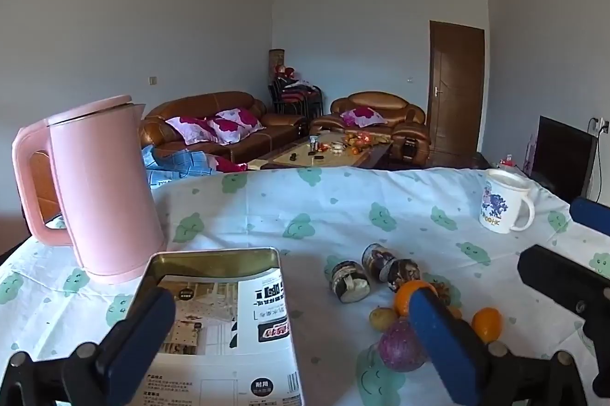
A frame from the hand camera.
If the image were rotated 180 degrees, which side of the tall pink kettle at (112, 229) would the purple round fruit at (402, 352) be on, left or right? left
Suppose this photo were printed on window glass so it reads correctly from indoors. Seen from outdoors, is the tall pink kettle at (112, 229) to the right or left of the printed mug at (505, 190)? right
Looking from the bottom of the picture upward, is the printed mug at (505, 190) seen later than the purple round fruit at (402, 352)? yes
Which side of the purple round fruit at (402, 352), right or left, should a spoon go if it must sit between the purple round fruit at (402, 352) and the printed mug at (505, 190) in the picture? right
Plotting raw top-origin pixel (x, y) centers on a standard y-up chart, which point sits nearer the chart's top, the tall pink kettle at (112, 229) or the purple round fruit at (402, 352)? the purple round fruit
